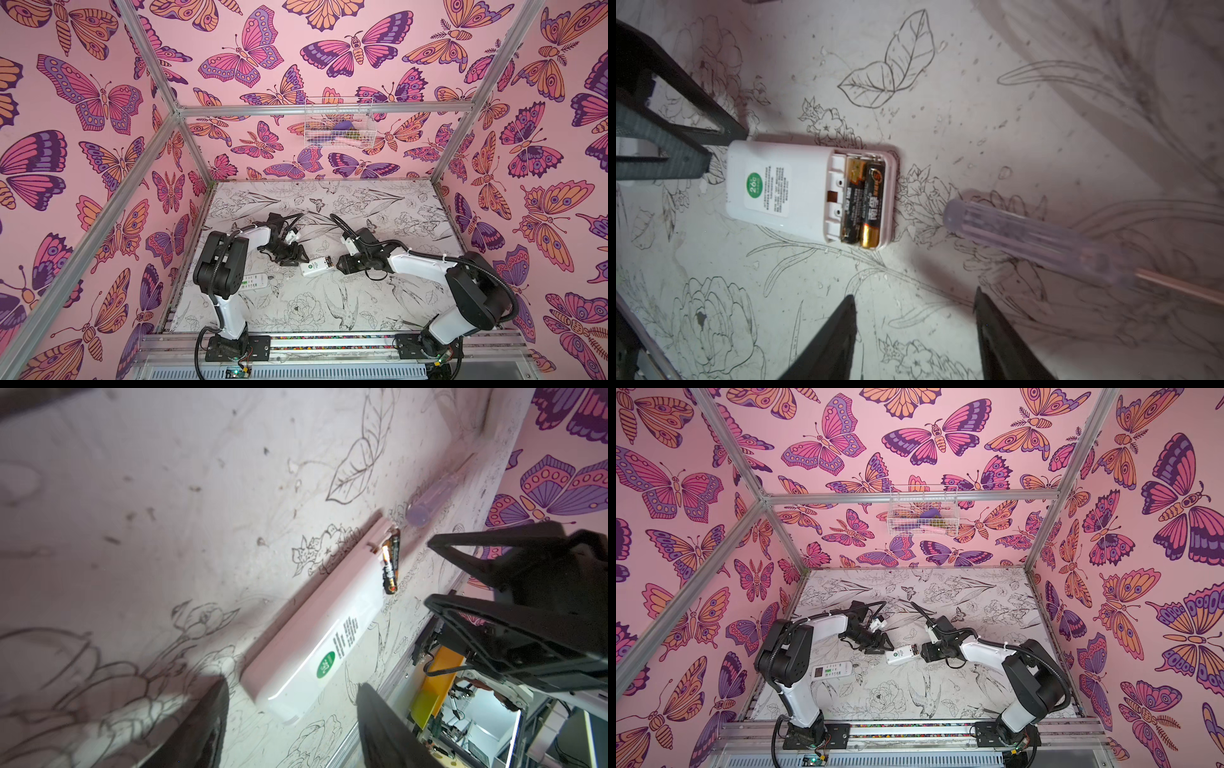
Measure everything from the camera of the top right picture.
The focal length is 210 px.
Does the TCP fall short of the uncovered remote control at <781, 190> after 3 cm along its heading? Yes.
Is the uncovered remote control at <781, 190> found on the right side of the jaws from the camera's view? No.
